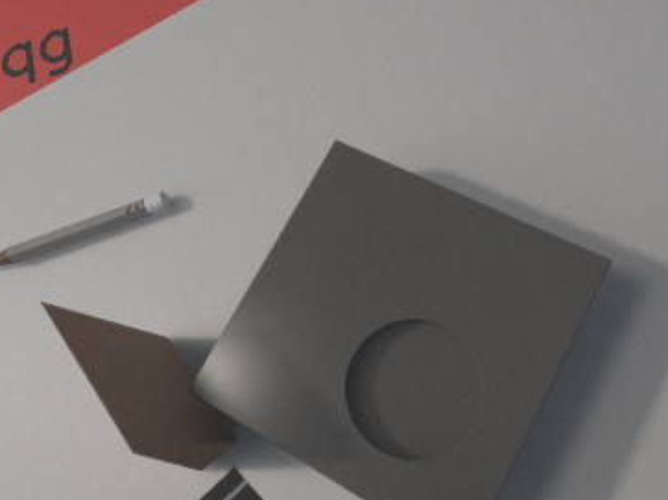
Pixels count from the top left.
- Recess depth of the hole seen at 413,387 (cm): 0.6
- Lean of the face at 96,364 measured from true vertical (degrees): 0
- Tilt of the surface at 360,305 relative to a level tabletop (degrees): 0
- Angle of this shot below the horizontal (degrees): 68
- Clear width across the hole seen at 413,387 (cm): 4.3
